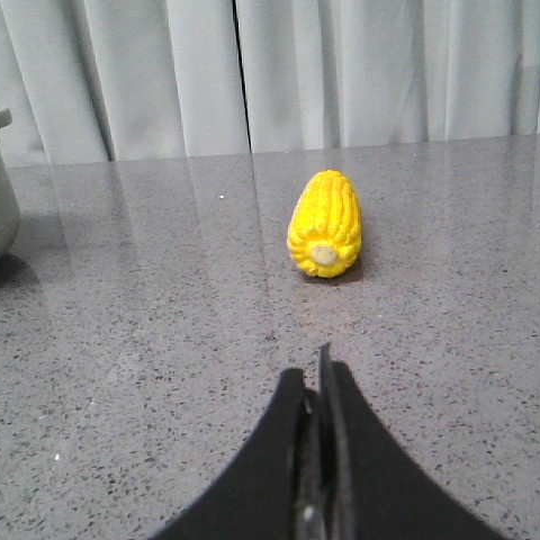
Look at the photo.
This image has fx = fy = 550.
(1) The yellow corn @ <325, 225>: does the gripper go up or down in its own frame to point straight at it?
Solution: down
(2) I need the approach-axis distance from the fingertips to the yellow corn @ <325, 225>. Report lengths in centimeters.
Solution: approximately 24.9 centimeters
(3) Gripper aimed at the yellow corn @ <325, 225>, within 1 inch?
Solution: no
